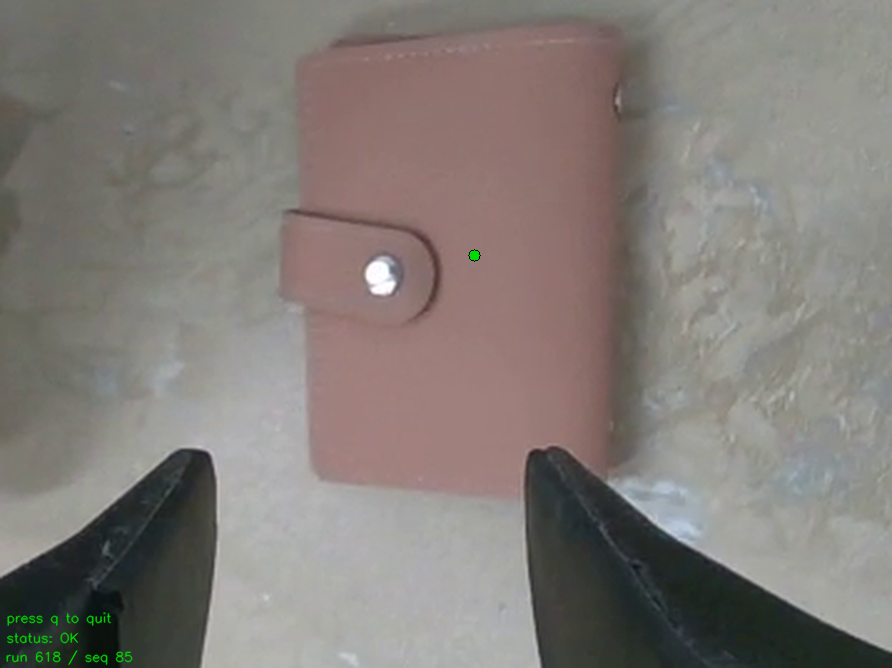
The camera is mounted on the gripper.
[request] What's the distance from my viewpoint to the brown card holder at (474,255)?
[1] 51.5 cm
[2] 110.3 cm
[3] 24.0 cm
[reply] [3]
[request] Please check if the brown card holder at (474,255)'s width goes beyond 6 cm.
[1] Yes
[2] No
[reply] [1]
